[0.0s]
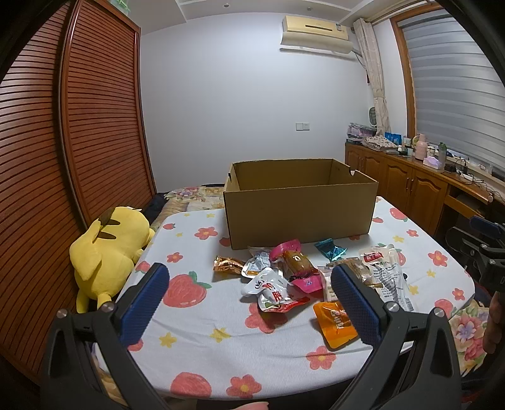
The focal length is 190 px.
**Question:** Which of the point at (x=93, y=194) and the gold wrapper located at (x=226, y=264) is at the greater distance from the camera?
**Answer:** The point at (x=93, y=194)

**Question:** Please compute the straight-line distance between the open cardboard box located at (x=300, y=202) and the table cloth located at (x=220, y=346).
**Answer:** 10.3 inches

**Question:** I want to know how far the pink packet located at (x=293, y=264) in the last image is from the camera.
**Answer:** 11.4 inches

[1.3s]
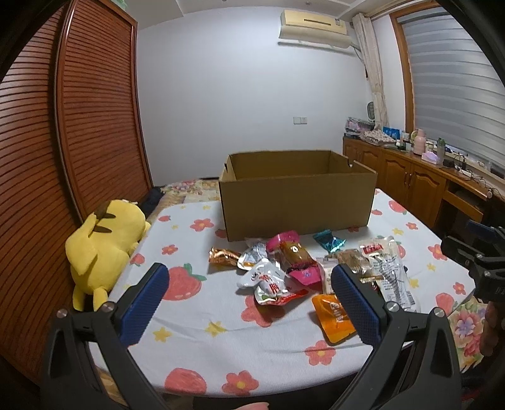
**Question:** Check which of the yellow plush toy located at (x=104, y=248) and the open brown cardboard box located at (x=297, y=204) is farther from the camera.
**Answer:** The yellow plush toy

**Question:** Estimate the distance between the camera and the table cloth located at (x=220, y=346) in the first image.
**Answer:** 7.6 inches

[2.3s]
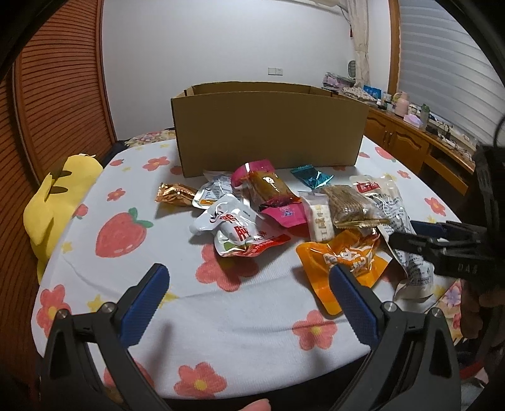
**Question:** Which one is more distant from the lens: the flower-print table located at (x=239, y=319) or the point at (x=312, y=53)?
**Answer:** The point at (x=312, y=53)

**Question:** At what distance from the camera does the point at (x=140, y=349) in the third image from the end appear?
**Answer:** 6.9 inches

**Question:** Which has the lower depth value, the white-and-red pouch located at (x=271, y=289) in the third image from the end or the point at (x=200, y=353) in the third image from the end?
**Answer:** The point at (x=200, y=353) in the third image from the end

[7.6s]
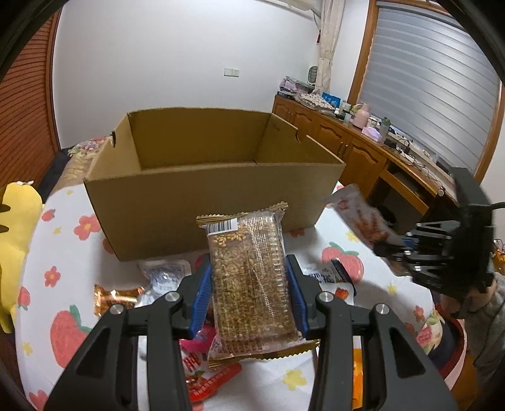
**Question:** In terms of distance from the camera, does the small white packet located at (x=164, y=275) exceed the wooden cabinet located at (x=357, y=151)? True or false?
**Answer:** False

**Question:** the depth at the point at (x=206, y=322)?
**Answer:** 6.1 inches

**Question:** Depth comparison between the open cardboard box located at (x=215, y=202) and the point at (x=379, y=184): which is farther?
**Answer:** The point at (x=379, y=184)

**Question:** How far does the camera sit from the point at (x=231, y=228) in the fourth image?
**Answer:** 4.5 inches

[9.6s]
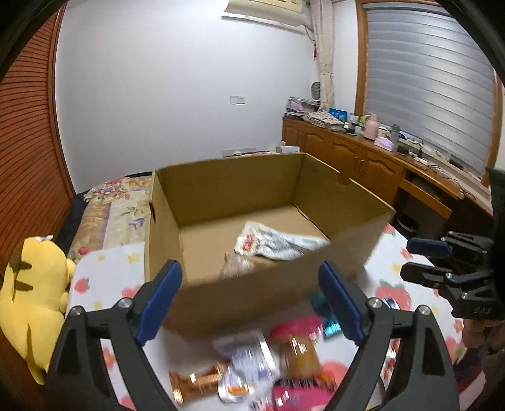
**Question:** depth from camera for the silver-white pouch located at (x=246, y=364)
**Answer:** 6.2 inches

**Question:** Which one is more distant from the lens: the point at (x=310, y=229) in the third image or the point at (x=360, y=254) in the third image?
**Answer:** The point at (x=310, y=229) in the third image

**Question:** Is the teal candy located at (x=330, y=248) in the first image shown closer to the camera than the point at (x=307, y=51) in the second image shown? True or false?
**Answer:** True

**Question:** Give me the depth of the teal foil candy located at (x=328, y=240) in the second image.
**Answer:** 13.2 inches

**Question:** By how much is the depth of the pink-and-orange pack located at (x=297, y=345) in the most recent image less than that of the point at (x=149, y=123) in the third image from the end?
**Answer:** 64.5 inches

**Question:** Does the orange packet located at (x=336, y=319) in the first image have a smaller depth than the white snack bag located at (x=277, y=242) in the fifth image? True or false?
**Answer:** True

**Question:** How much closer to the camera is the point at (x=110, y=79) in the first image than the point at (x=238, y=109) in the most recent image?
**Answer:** 49.5 inches

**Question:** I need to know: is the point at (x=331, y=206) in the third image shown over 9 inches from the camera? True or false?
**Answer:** False

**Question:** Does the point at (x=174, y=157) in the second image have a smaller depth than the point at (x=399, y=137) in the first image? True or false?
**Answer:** False

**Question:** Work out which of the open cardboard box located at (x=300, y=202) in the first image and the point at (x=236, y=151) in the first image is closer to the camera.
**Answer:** The open cardboard box located at (x=300, y=202) in the first image

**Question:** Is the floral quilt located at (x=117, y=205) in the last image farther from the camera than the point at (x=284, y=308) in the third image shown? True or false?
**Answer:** True

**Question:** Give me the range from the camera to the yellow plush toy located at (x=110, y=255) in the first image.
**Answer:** 20.2 inches

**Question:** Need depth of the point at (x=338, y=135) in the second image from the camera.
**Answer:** 85.2 inches

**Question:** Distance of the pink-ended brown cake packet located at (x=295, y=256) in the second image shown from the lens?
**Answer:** 11.0 inches

